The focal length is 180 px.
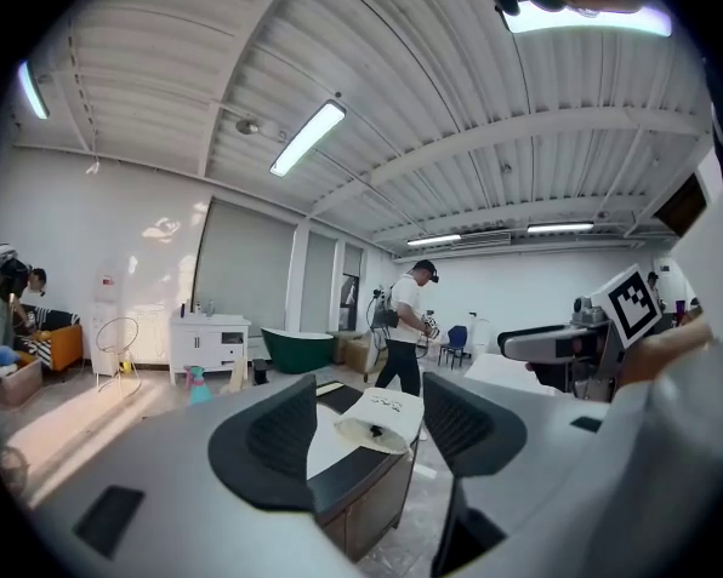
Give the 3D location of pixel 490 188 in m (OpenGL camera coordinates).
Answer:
(1.834, 1.448, -2.065)

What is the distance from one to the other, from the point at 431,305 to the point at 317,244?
324.6cm

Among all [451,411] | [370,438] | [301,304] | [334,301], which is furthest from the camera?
[334,301]

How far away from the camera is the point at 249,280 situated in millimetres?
2682

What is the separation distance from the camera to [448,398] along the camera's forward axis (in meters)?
0.072

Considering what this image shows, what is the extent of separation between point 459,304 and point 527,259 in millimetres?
1933

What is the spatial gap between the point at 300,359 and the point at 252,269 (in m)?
1.610

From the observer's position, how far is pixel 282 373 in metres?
2.448

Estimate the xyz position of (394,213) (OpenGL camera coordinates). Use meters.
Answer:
(0.625, 1.429, -3.270)

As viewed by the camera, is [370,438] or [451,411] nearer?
[451,411]

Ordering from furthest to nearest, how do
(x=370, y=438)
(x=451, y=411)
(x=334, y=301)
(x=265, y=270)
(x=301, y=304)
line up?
(x=334, y=301), (x=301, y=304), (x=265, y=270), (x=370, y=438), (x=451, y=411)

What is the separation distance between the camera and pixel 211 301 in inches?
83.73

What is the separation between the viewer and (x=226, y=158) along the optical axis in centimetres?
177.2

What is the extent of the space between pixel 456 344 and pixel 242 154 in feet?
15.413

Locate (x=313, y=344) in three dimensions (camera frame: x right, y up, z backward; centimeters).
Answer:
(-73.4, -85.2, -268.5)

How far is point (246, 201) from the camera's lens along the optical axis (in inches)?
99.41

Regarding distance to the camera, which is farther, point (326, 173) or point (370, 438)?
point (326, 173)

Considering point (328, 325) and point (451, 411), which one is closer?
point (451, 411)

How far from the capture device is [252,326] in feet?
8.889

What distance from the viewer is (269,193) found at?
2.568 metres

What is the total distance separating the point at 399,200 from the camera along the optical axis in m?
2.808

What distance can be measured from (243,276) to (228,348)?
115.2 cm

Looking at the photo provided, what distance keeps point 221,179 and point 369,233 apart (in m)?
3.123
